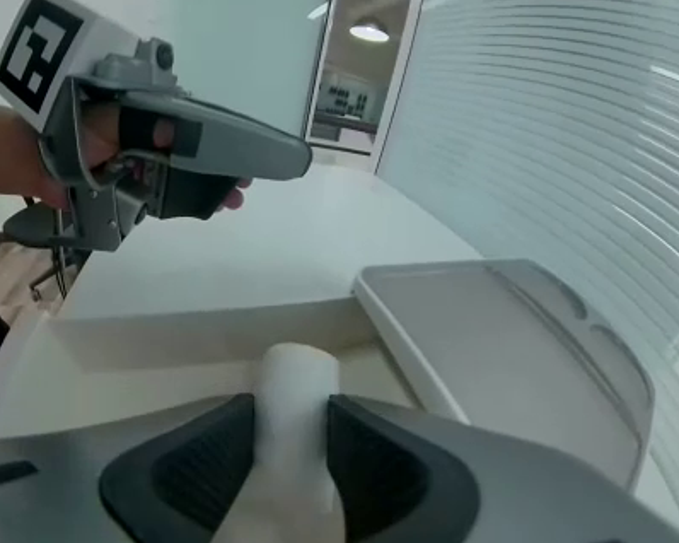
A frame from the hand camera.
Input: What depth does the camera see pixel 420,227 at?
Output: 19.8 in
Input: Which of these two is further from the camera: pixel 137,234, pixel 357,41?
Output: pixel 357,41
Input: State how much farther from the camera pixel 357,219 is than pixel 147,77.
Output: 14.1 in
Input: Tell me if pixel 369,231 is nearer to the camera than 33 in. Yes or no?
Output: yes
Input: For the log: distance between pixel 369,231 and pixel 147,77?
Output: 14.4 in
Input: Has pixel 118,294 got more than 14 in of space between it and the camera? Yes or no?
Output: no
